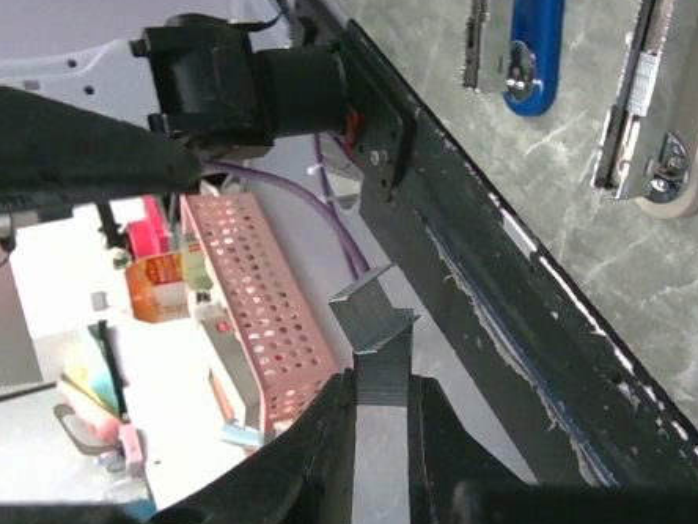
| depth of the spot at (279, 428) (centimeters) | 66.0 |
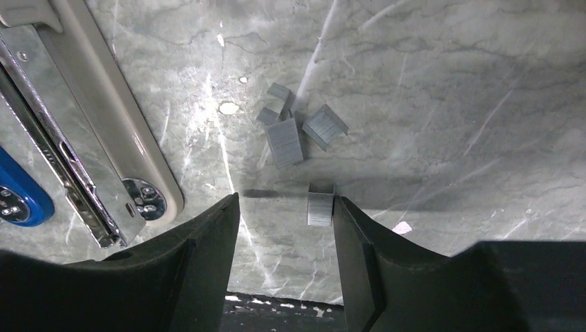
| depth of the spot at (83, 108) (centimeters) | 12.7 |
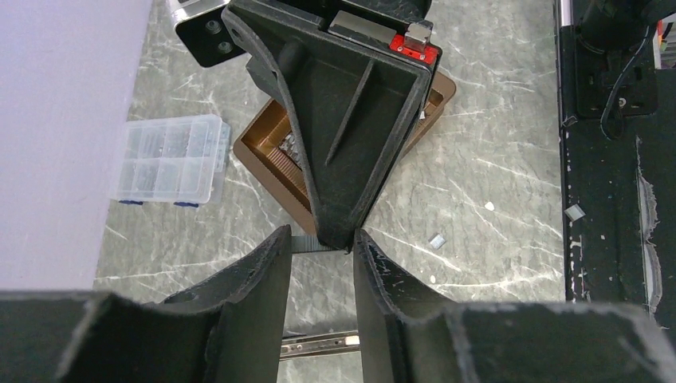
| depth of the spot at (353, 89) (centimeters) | 15.7 |
